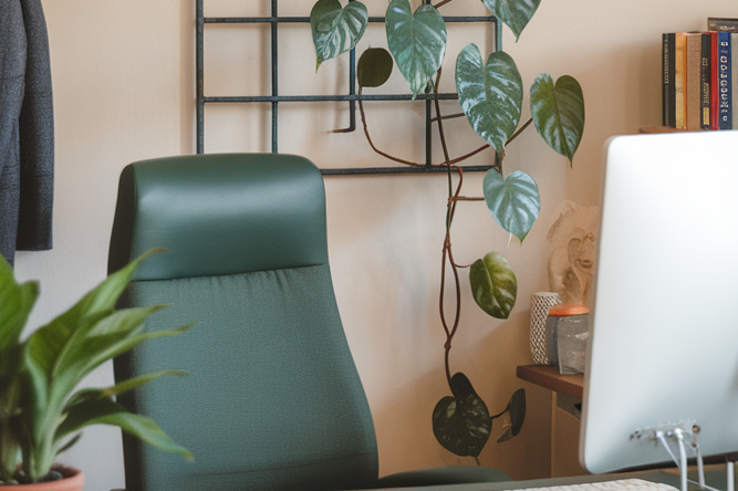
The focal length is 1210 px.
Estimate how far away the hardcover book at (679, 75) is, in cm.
290.0
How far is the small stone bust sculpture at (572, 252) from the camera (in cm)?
292.8
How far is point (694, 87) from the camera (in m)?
2.875
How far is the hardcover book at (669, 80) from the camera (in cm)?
292.2
